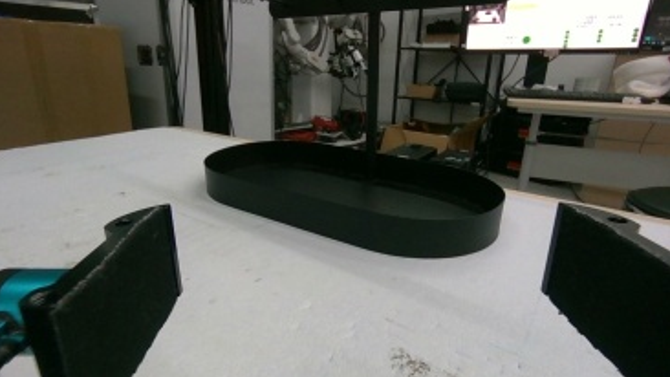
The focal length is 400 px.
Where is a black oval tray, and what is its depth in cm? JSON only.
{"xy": [399, 224], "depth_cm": 27.5}
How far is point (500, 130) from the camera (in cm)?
258.3
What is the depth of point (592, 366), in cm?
18.3
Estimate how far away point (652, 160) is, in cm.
153.1
